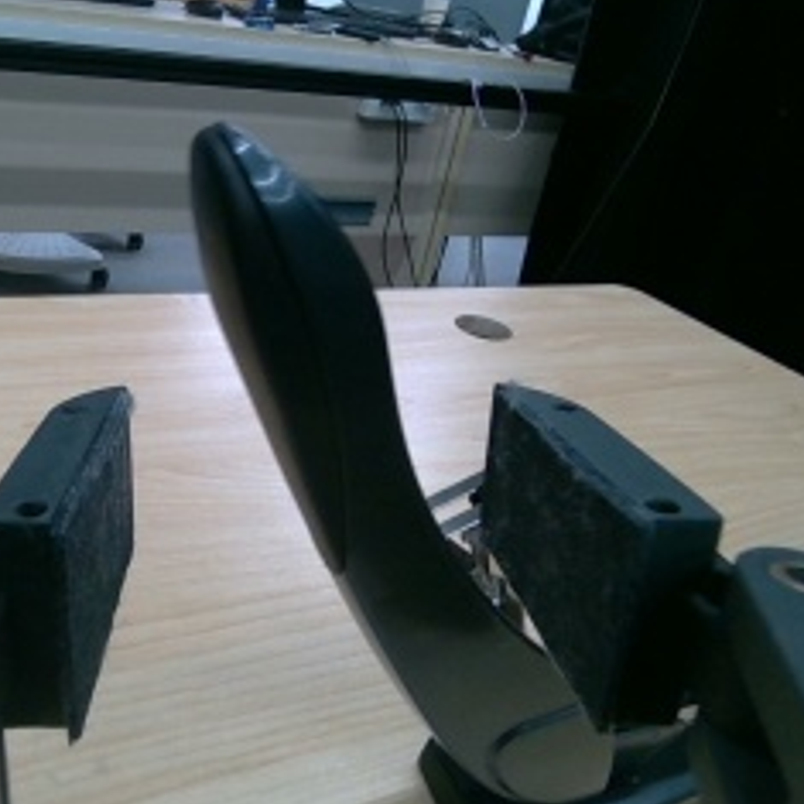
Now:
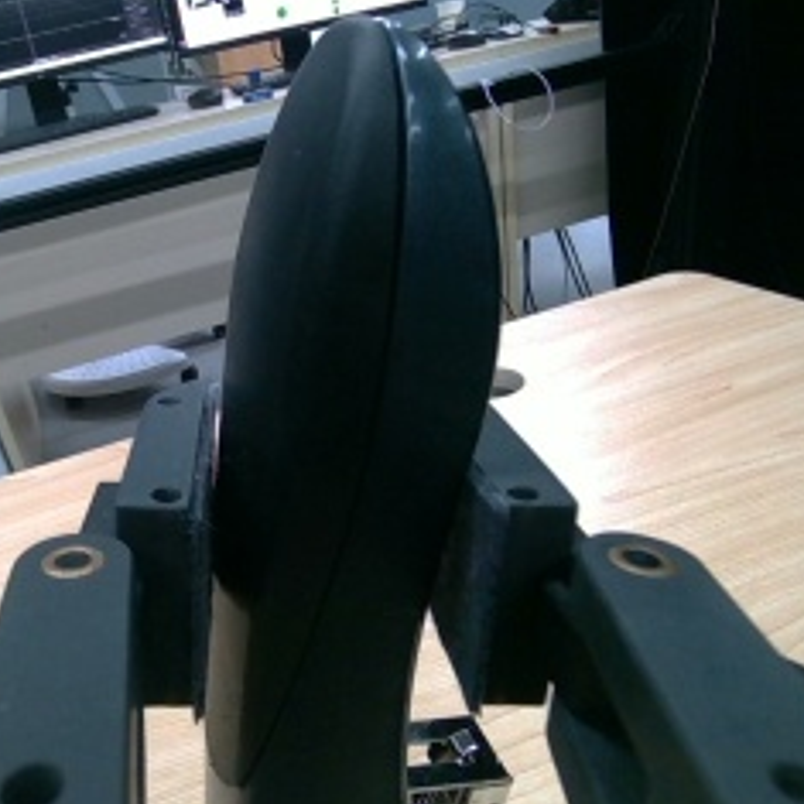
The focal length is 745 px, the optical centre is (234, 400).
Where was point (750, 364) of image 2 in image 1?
[680, 363]
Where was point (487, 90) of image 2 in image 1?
[474, 88]
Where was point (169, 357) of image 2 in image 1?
[84, 253]
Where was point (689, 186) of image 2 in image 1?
[601, 230]
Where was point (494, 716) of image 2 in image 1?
hidden
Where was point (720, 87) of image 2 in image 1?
[650, 153]
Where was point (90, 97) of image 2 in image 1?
out of view
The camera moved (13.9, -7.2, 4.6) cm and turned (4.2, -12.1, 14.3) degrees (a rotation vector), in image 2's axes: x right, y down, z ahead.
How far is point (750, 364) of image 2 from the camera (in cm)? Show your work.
Match in image 1: (680, 363)
Lens distortion: small
With the camera's turn undone = (680, 363) rotated by (-4.2, 12.1, -14.3) degrees = (901, 267)
Disparity in x = 901 - 750 = 151 px
Pixels from centre = 901 - 234 = 667 px
Depth = (focal length * move right - pixels from centre * move ahead) / disparity = (745 * 13.9 - 667 * 4.6) / 151 = (10355.5 - 3068.2) / 151 = 7287.3 / 151 = 48.3 cm
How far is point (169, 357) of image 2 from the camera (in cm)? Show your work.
Match in image 1: (84, 253)
Lens distortion: small
With the camera's turn undone = (84, 253) rotated by (-4.2, 12.1, -14.3) degrees = (219, 332)
Disparity in x = 219 - 169 = 50 px
Pixels from centre = 219 - 234 = -15 px
Depth = (focal length * move right - pixels from centre * move ahead) / disparity = (745 * 13.9 - (-15) * 4.6) / 50 = (10355.5 - (-69)) / 50 = 10424.5 / 50 = 208.5 cm
